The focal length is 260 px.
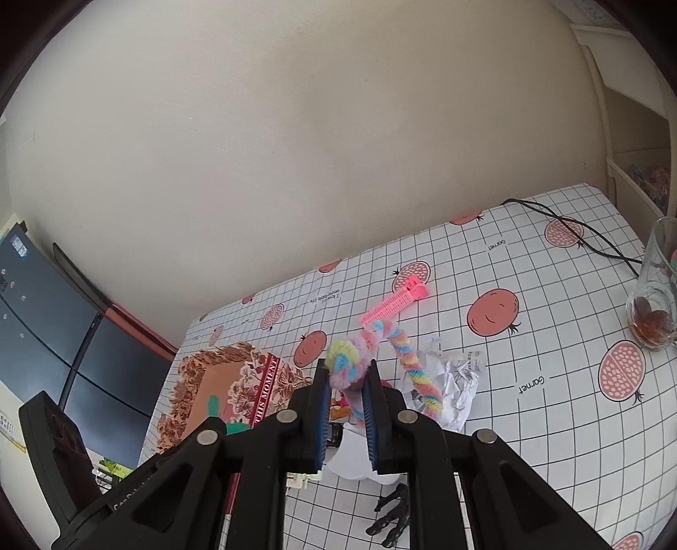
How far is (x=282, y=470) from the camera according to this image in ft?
0.190

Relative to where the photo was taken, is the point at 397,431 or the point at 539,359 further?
the point at 539,359

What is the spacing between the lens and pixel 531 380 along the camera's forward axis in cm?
20.6

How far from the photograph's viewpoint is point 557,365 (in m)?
0.195

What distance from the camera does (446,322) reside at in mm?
313

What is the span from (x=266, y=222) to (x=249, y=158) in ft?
0.548

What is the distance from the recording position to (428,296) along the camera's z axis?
1.164 feet

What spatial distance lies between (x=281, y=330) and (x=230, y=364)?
0.132m

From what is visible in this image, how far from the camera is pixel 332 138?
40.0cm

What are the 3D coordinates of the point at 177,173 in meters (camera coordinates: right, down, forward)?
(-0.406, -0.306, 0.485)

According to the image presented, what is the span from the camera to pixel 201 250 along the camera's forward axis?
2.274 ft

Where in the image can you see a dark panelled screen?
(51, 322)

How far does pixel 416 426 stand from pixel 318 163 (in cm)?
47.9

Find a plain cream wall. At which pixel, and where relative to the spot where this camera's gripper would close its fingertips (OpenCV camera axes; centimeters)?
[296, 148], offset (-8.9, -31.8, 29.5)

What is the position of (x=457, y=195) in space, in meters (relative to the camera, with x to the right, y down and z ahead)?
(0.219, -0.198, 0.439)

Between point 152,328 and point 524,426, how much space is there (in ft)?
6.181

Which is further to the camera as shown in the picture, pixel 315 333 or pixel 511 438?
pixel 315 333

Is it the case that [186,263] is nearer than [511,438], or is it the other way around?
[511,438]

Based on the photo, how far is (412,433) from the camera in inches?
2.72
